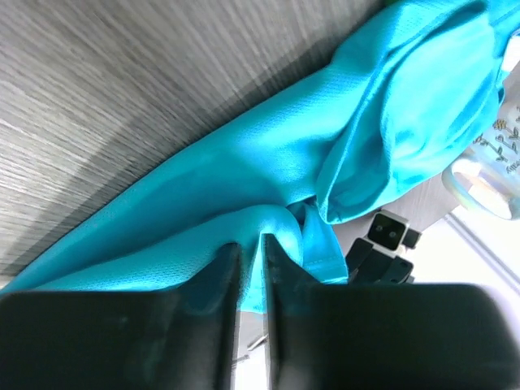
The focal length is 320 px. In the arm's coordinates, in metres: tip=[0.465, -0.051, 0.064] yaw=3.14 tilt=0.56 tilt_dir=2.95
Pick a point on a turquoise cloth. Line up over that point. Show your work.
Turquoise cloth: at (405, 93)
Going straight down, the gripper lands at: (248, 228)
Gap right in the image ≈ 0.119 m
Gap up in the image ≈ 0.016 m
Image right, in the arm's axes = (cos(yaw), sin(yaw)) = (cos(3.14), sin(3.14)) = (-1.000, 0.002)
Image up, in the arm's axes = (-sin(yaw), cos(yaw)) = (-0.002, -1.000)
Move = gap right × image right + gap up × image up = 0.119 × (-1.000, 0.002) + 0.016 × (-0.002, -1.000) = (-0.119, -0.016) m
New position = tip + move = (0.465, -0.051) + (-0.119, -0.016) = (0.346, -0.067) m
Length of the move = √((-0.119)² + (-0.016)²) = 0.120 m
Lined up to begin with (within 0.02 m)? 0.120 ≥ 0.02, so no
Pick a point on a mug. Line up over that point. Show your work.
Mug: at (483, 178)
Going straight down, the gripper lands at: (248, 228)
Gap right in the image ≈ 0.272 m
Gap up in the image ≈ -0.127 m, after correcting for the viewing angle (in raw pixels, the point is above the landing spot)
Image right, in the arm's axes = (cos(yaw), sin(yaw)) = (cos(3.14), sin(3.14)) = (-1.000, 0.002)
Image up, in the arm's axes = (-sin(yaw), cos(yaw)) = (-0.002, -1.000)
Move = gap right × image right + gap up × image up = 0.272 × (-1.000, 0.002) + (-0.127) × (-0.002, -1.000) = (-0.272, 0.128) m
New position = tip + move = (0.465, -0.051) + (-0.272, 0.128) = (0.193, 0.077) m
Length of the move = √((-0.272)² + 0.128²) = 0.301 m
Lined up to begin with (within 0.02 m)? 0.301 ≥ 0.02, so no
